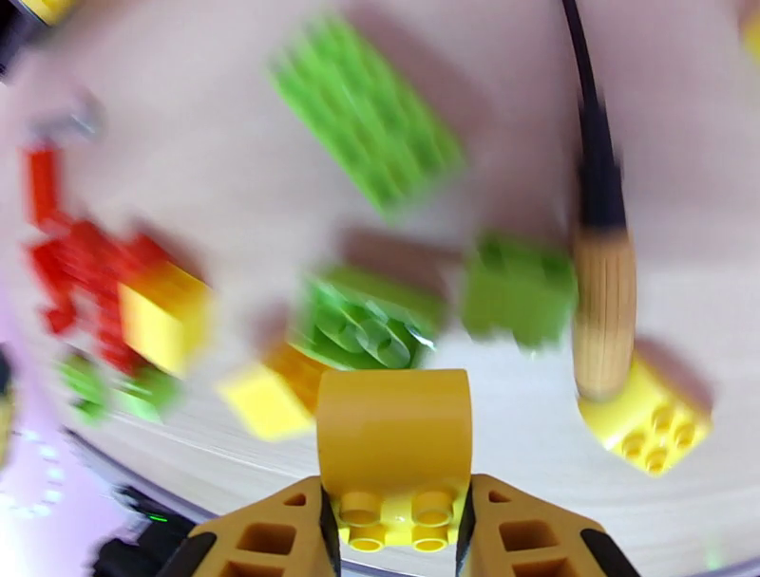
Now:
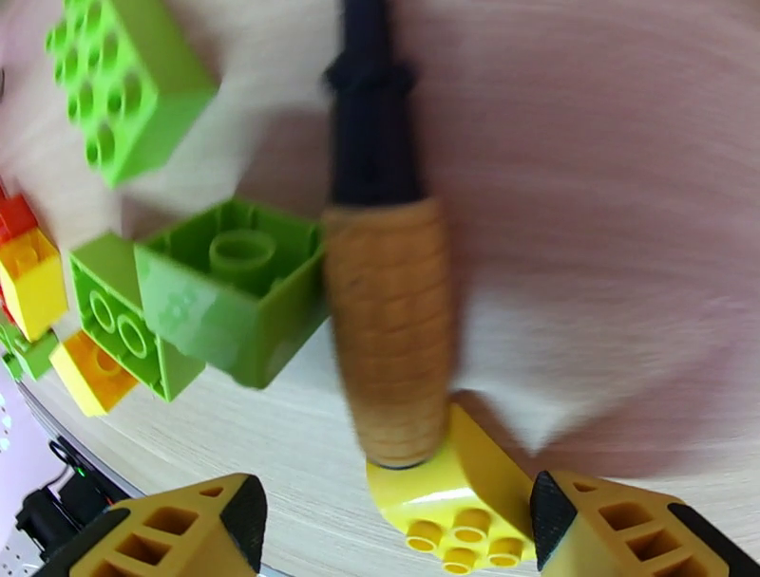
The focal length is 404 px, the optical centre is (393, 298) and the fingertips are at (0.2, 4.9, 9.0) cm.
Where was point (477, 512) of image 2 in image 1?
[662, 411]
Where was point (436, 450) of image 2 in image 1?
[625, 384]
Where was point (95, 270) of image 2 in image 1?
[354, 291]
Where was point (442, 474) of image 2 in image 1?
[637, 392]
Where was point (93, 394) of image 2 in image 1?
[300, 408]
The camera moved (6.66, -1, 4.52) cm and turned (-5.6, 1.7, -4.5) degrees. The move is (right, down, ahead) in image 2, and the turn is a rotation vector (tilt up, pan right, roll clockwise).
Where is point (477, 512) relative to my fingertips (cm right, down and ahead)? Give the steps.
In image 1: (662, 411)
Lens distortion: too large to triangulate
Estimated depth: about 8.2 cm
Right of the camera: about 1.9 cm
Down from the camera: about 5.0 cm
Offset = (right, down, depth) - fingertips = (1.9, 5.0, 8.2) - (0.2, 4.9, 9.0) = (1.7, 0.1, -0.8) cm
Between the fingers? yes
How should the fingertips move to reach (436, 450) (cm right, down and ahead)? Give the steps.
In image 1: (625, 384)
Lens distortion: too large to triangulate
Estimated depth: about 8.1 cm
Right of the camera = (x - centre x) * depth / focal length = (436 - 393) * 8.1 / 404 = 0.9 cm
Down from the camera = (y - centre y) * depth / focal length = (450 - 298) * 8.1 / 404 = 3.0 cm
Offset = (right, down, depth) - fingertips = (0.9, 3.0, 8.1) - (0.2, 4.9, 9.0) = (0.7, -1.9, -0.9) cm
Between the fingers? no
